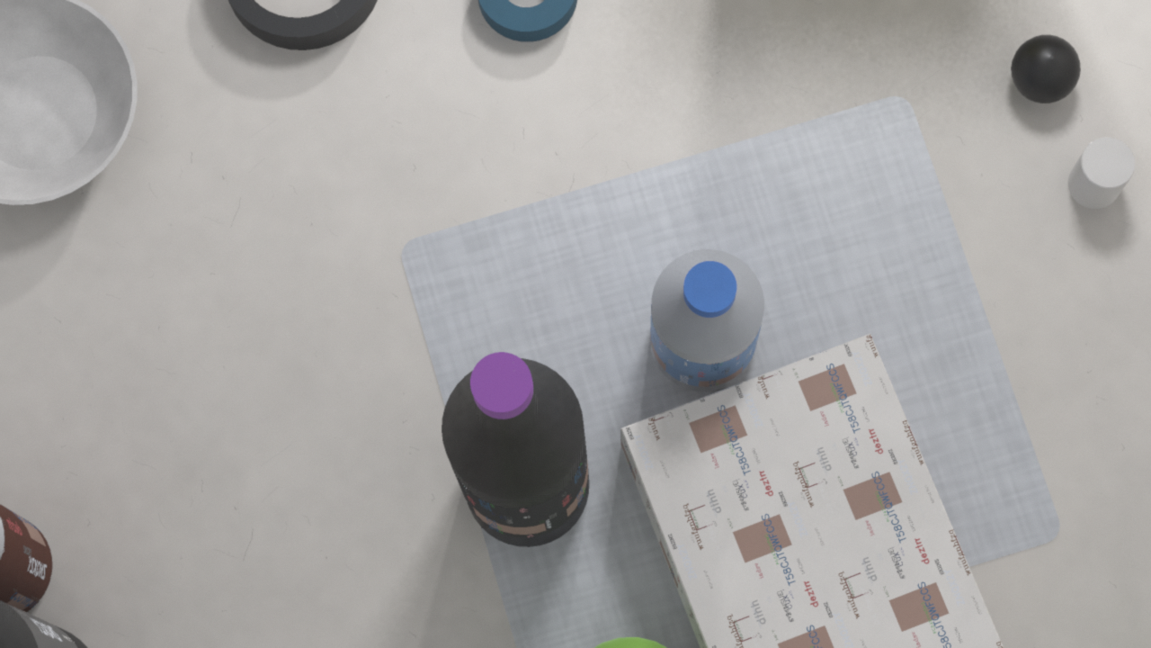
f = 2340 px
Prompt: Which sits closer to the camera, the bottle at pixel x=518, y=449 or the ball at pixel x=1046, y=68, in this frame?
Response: The bottle is nearer the lens.

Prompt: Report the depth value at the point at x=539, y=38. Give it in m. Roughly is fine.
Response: Depth: 1.5 m.

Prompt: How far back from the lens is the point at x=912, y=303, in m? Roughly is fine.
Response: Roughly 1.4 m.

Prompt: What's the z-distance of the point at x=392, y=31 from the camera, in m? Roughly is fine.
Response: I'd estimate 1.5 m.

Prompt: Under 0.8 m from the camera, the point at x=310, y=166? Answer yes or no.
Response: No

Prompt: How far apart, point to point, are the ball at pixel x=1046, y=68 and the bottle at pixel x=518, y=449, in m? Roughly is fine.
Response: About 0.5 m.

